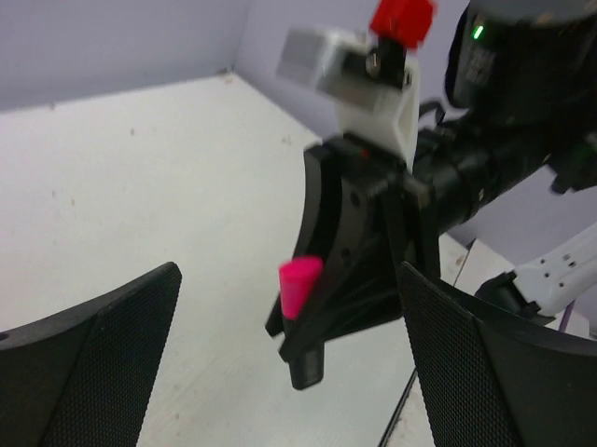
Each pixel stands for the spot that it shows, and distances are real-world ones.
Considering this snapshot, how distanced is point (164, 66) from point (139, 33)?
3.94 inches

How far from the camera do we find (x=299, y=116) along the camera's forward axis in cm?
90.1

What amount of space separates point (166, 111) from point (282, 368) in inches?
20.00

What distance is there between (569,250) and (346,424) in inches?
13.27

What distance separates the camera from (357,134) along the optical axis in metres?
0.187

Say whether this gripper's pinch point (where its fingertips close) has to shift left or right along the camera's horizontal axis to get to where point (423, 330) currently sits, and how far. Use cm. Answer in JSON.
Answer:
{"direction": "right", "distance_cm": 4.8}

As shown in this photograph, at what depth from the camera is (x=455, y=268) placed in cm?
68.8

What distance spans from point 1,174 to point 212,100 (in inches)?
16.09

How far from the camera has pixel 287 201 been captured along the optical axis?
63.3cm

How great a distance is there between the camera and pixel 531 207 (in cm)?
70.3

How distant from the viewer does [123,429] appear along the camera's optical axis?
104 mm

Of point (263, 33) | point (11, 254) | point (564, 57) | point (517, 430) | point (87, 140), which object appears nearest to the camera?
point (517, 430)

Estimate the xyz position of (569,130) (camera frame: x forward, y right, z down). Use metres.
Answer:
(0.208, 0.153, -0.055)

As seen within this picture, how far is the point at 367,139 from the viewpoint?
0.180 m

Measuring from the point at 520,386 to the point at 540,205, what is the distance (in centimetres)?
75.4

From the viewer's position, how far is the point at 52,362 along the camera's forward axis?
0.245 feet

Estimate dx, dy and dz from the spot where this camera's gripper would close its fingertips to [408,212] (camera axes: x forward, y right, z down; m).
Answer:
(0.024, 0.057, -0.031)

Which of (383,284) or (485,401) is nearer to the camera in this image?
(485,401)

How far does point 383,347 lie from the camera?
50.4cm

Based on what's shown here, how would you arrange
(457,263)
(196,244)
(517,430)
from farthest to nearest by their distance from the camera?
(457,263) > (196,244) > (517,430)

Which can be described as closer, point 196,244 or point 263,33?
point 196,244

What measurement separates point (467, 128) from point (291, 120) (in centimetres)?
66.3

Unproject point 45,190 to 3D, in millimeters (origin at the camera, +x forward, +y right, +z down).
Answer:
(464, -334, -46)

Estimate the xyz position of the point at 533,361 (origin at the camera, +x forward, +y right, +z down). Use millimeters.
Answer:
(63, 40, 24)

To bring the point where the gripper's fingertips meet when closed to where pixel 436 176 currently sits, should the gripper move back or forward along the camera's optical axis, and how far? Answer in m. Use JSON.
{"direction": "forward", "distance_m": 0.041}

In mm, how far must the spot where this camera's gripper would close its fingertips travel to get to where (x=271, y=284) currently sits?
362

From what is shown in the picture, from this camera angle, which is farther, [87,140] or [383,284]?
[87,140]
